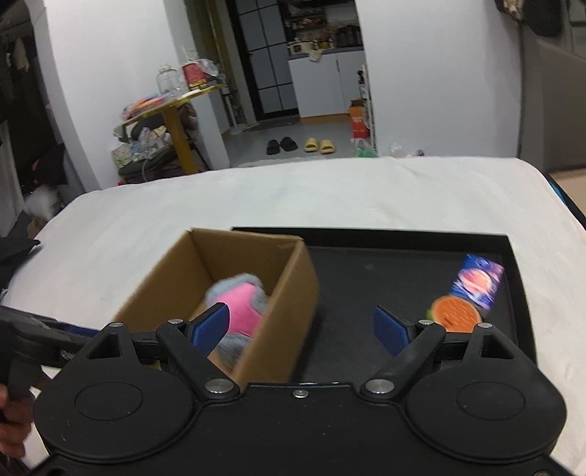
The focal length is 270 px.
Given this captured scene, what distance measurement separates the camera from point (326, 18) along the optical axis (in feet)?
6.57

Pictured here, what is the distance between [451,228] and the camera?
0.34 m

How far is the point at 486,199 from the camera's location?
1.215ft

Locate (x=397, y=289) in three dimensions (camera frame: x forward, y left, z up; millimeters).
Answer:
(279, -107, -53)

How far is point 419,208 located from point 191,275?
339 millimetres

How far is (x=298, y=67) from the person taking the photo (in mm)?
2073

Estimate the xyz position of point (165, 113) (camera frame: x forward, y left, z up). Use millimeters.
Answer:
(993, 571, 549)

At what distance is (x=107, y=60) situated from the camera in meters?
1.06

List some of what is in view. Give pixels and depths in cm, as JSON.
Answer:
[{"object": "black tray", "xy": [366, 238], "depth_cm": 32.9}]

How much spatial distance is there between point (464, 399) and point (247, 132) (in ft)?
9.54

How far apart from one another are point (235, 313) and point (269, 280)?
81 mm

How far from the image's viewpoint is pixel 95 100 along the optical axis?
1.09 m

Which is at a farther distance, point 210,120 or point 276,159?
point 276,159

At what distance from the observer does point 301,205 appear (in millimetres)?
478

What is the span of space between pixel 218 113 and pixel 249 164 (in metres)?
1.19

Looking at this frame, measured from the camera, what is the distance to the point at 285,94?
268.1cm

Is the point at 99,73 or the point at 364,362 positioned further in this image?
the point at 99,73

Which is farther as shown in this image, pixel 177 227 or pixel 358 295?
pixel 177 227
